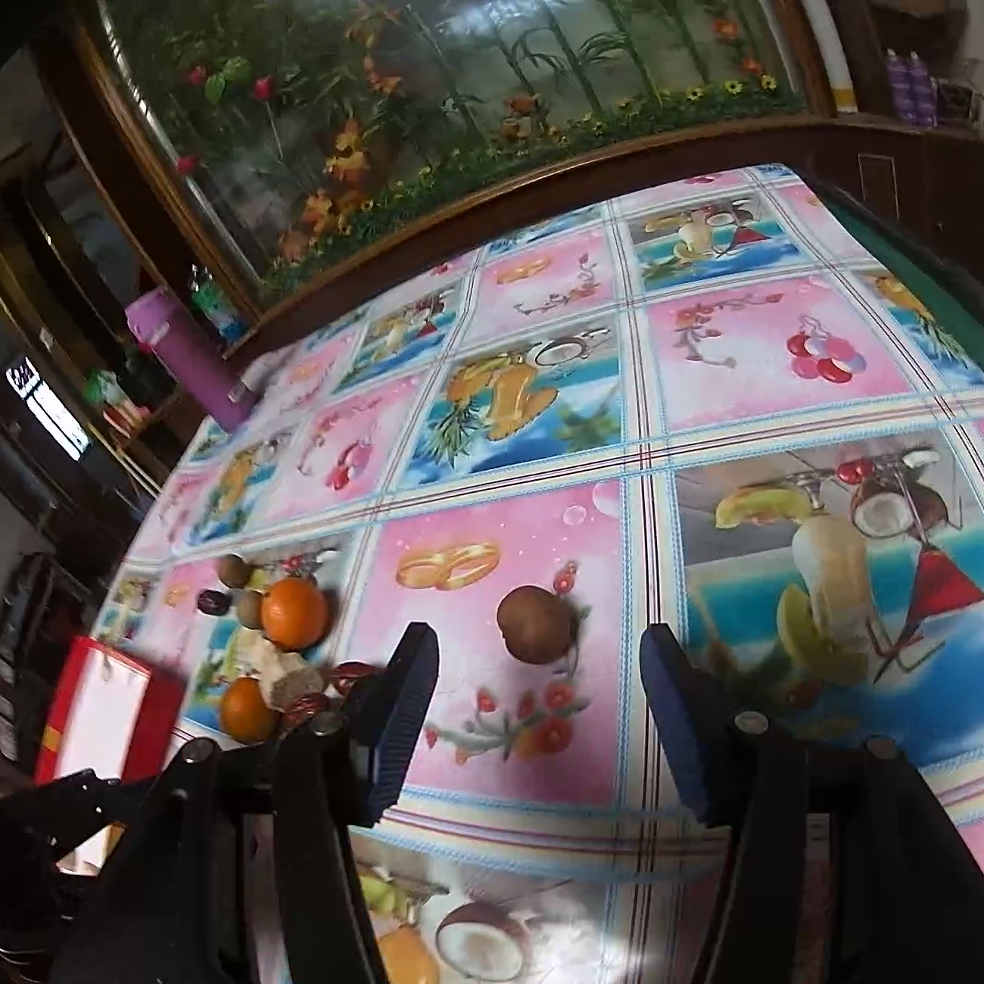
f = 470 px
(1) closer to camera: the orange @ (294, 606) or the small round brown fruit @ (534, 620)?
Solution: Going with the small round brown fruit.
(2) narrower than 0.04 meters, the small round brown fruit @ (534, 620)? Reply YES or NO.
Solution: YES
(3) The orange @ (294, 606) to the tall purple bottle @ (163, 326), how far? A rough figure will do.
Solution: About 0.46 meters apart.
